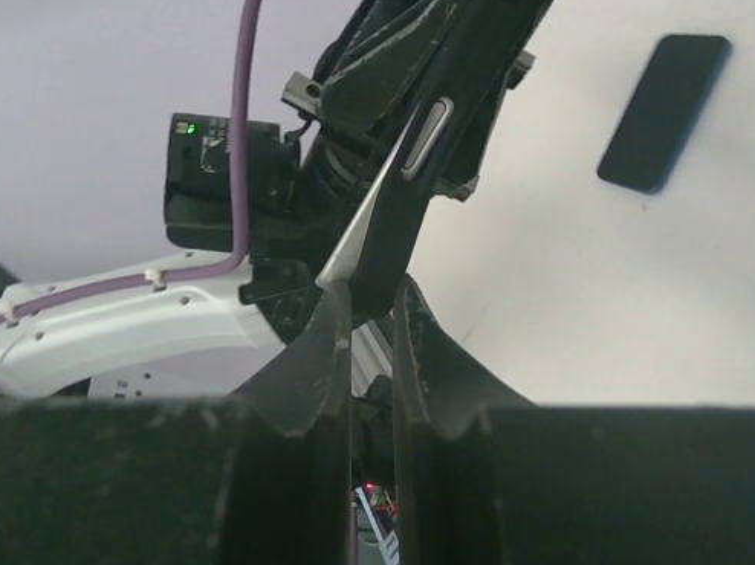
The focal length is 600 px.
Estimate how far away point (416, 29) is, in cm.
16.9
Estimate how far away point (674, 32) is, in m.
0.545
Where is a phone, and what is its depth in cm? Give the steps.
Pixel: (677, 81)
Opposite edges: (624, 187), (700, 35)
Size in the image = √((700 - 624)² + (187 - 35)²) = 170 px
Real size ≈ 14.5 cm
Depth = focal length × real size / size in the image = 600 × 14.5 / 170 = 51.2 cm
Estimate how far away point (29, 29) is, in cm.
59.3
